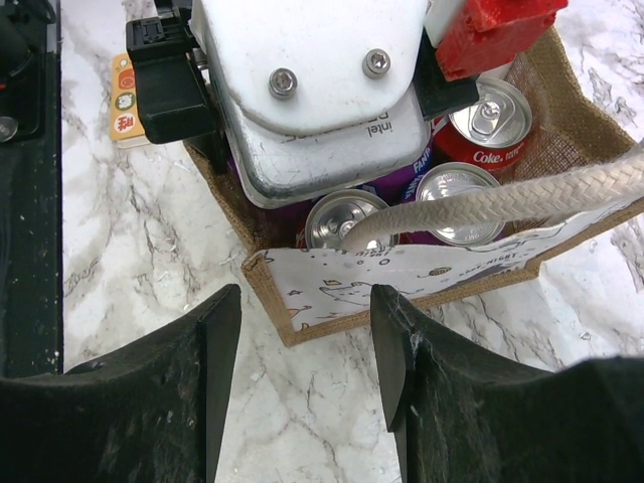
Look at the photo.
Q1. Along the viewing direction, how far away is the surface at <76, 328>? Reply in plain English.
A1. The estimated depth of the surface at <76, 328> from the camera is 32.7cm.

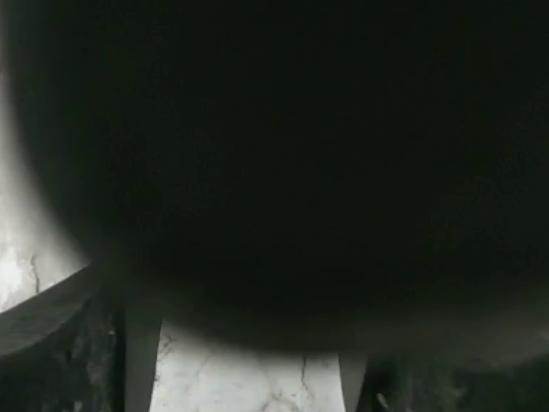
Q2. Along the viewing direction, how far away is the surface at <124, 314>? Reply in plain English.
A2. The estimated depth of the surface at <124, 314> from the camera is 9.2cm.

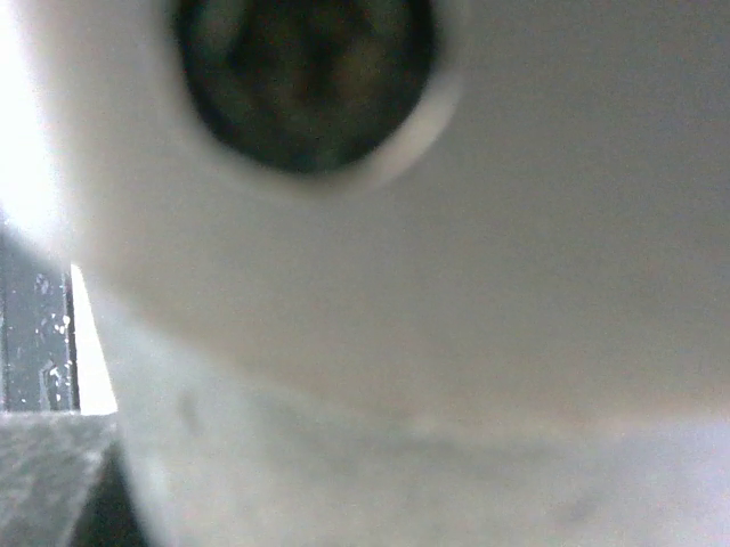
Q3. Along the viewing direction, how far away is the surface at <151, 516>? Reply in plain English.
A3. The estimated depth of the surface at <151, 516> from the camera is 3.9cm.

